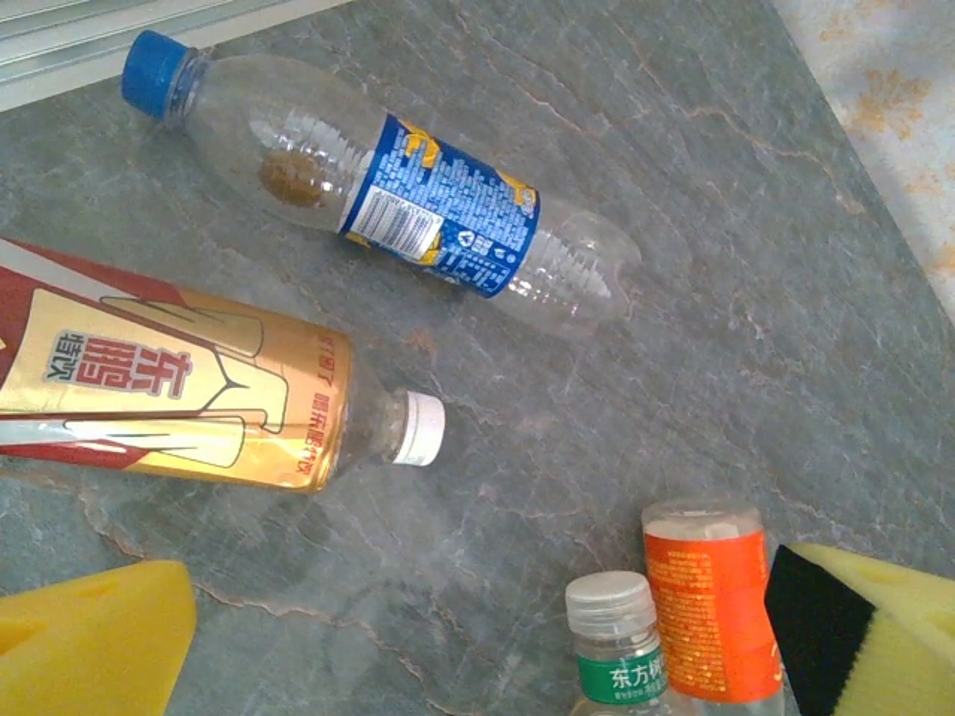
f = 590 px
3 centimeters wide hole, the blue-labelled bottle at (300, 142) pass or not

No

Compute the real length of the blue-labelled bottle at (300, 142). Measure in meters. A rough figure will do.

0.23 meters

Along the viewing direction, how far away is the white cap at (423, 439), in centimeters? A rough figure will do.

24 centimeters

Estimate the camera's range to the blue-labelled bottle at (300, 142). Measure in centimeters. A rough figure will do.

23 centimeters

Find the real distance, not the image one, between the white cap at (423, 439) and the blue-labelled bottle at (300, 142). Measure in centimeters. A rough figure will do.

13 centimeters

